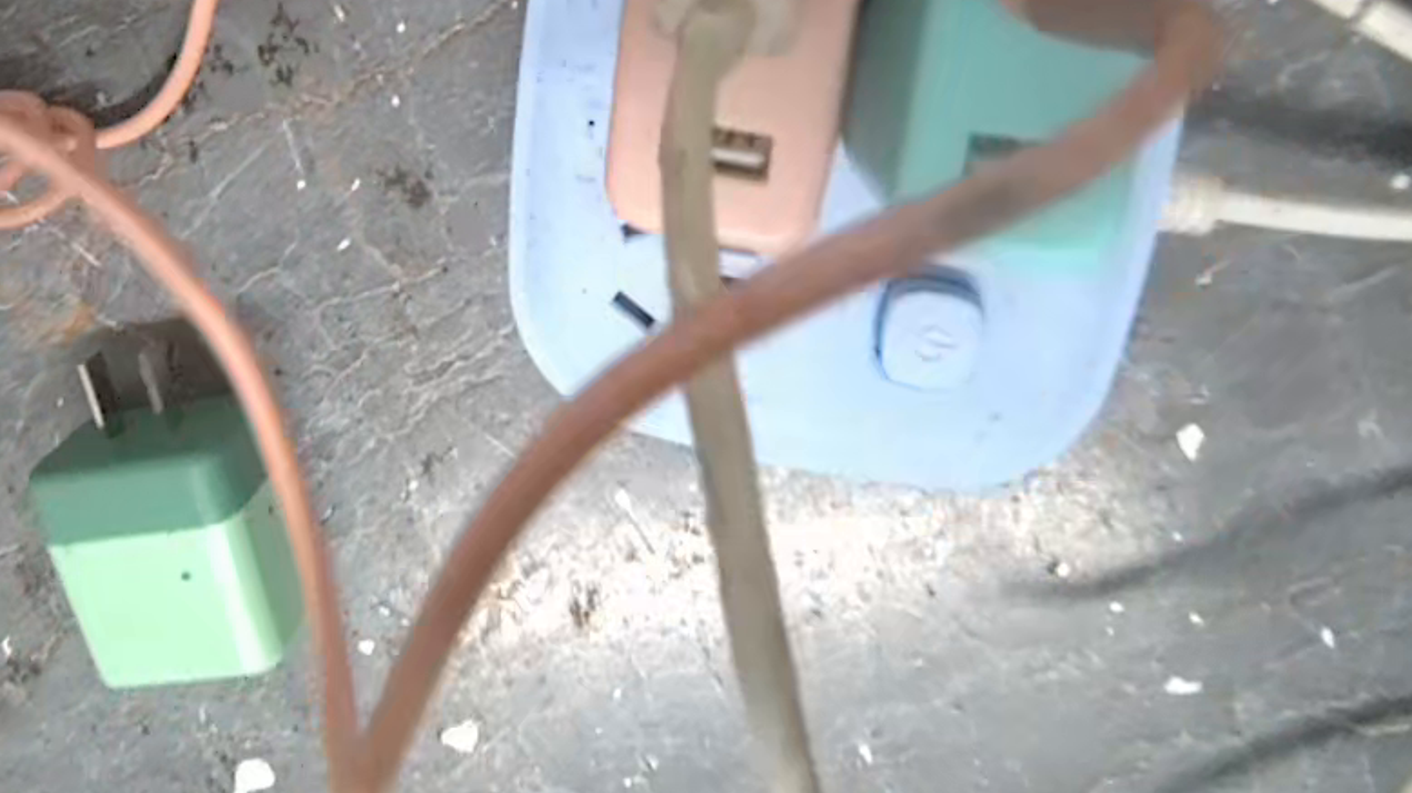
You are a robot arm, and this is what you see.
Would it be correct to say the pink adapter at pixel (797,98) sits farther from the lens than the loose green adapter at pixel (167,561)?
[A] no [B] yes
A
Would the loose green adapter at pixel (167,561) need a longer hook than the pink adapter at pixel (797,98) to pull it in to the camera?
[A] yes [B] no
A
If this photo were printed as a transparency, would the loose green adapter at pixel (167,561) appear on the right or left when viewed face-up?
[A] left [B] right
A
Scanning this photo from top to bottom, which of the blue power strip or the pink adapter at pixel (797,98) do you reach last?
[A] the pink adapter [B] the blue power strip
B
If a level laser beam moves upward across the image from its bottom, which of the loose green adapter at pixel (167,561) or the blue power strip does it cross first?
[A] the blue power strip [B] the loose green adapter
B
When the blue power strip is spotted before the loose green adapter at pixel (167,561) during a straight side-to-side glance across the photo, toward which side, right or left, is the glance moving?
[A] right [B] left
B
